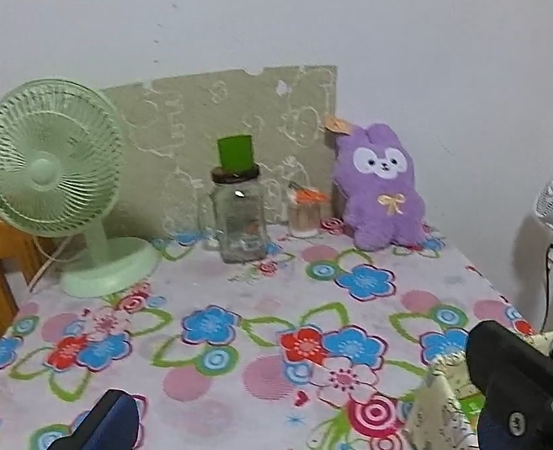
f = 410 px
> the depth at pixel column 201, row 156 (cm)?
~70.0 cm.
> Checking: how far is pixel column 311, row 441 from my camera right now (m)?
~0.317 m.
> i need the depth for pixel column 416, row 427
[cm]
~27.9 cm.
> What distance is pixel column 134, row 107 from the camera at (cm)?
~65.1 cm.
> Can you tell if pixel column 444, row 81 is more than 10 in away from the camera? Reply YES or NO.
YES.
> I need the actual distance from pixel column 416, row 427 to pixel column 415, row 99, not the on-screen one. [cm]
~59.3 cm.
